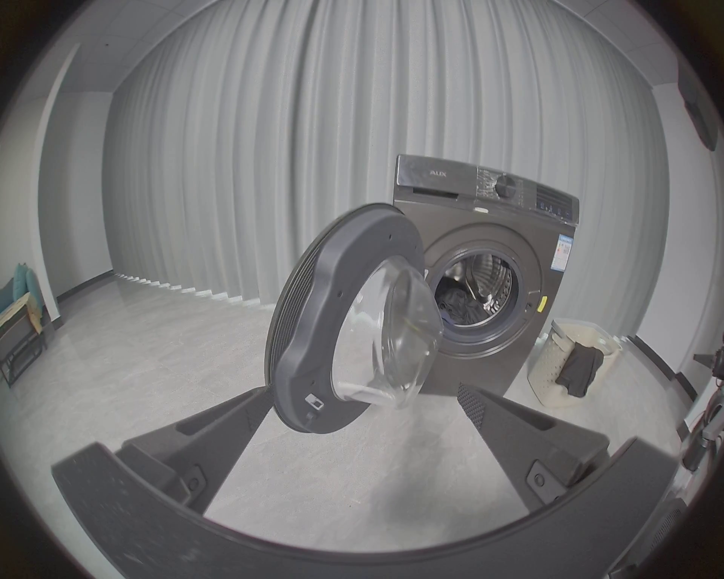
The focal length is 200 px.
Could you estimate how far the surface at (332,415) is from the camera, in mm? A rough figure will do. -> Approximately 289 millimetres
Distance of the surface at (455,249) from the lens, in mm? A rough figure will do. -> Approximately 516 millimetres
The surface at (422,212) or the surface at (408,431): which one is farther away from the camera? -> The surface at (408,431)
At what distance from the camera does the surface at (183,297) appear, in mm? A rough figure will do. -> Approximately 1346 millimetres
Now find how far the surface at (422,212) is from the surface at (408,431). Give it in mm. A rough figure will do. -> Approximately 723 millimetres
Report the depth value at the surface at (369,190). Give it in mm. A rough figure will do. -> Approximately 987 millimetres
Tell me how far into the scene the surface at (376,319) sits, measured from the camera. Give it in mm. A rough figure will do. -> Approximately 261 millimetres
